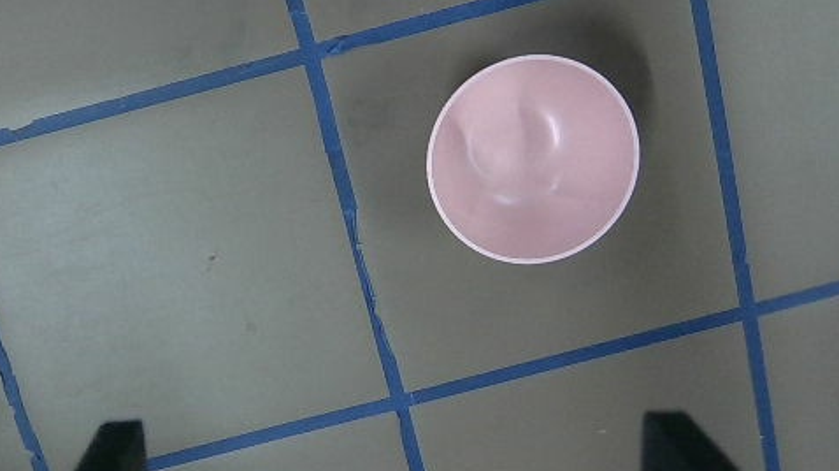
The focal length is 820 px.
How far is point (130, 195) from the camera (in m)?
0.51
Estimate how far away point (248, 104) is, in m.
0.50
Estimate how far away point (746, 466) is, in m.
0.56
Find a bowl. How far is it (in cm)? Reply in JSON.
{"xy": [532, 155], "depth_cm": 50.9}
